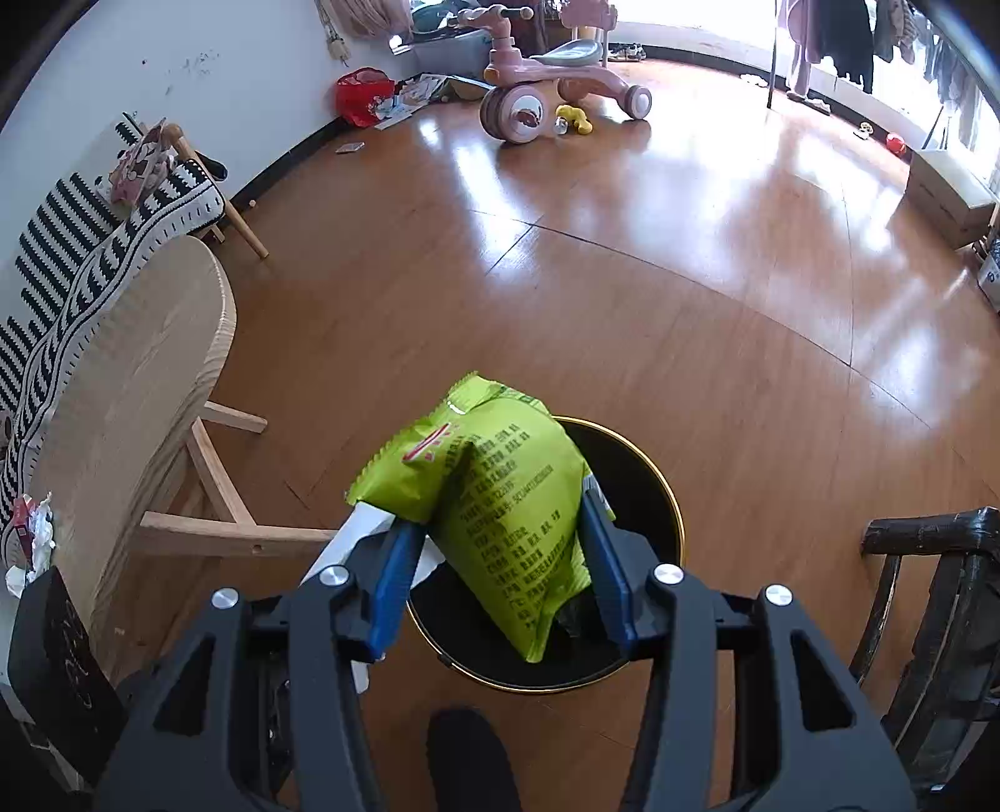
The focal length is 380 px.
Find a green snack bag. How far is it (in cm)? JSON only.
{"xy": [487, 469], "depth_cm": 9.8}
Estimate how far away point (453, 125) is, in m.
1.311
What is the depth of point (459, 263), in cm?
84.9
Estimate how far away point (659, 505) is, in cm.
30.8
